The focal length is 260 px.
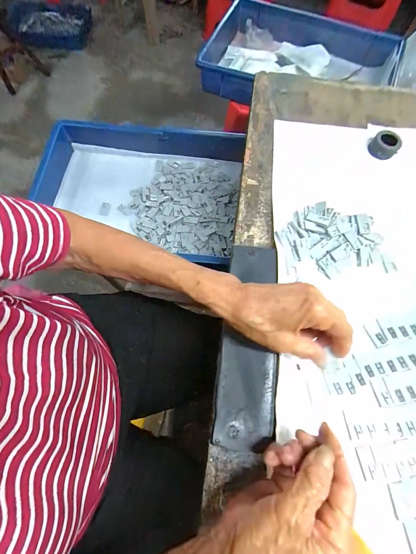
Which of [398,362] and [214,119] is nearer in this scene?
[398,362]

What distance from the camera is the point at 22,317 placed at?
218 mm

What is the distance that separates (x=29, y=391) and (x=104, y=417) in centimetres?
11.5

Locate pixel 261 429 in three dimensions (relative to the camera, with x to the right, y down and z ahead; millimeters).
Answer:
(51, 148, 257)

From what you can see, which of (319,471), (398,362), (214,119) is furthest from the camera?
(214,119)

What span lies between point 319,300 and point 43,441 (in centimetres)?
25.7

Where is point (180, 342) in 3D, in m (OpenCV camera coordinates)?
(-0.051, 0.119, 0.473)

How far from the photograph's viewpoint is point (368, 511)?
24.5 cm

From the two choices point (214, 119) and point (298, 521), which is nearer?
point (298, 521)

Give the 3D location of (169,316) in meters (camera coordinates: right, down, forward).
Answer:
(-0.071, 0.071, 0.468)

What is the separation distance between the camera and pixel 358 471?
25.8cm

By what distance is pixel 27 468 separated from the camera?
0.204m

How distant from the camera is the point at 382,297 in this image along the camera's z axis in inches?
12.38

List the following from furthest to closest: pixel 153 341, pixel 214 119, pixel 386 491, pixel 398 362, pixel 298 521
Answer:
1. pixel 214 119
2. pixel 153 341
3. pixel 398 362
4. pixel 386 491
5. pixel 298 521

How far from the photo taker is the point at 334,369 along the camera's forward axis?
281mm

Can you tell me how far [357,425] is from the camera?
0.270 m

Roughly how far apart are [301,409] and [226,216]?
1.221 feet

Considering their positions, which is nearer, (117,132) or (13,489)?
(13,489)

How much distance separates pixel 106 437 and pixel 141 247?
0.716 feet

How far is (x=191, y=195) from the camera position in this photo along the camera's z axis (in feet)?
1.780

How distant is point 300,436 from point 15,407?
0.230 m

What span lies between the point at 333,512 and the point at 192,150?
1.955ft

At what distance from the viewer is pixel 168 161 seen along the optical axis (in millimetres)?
582
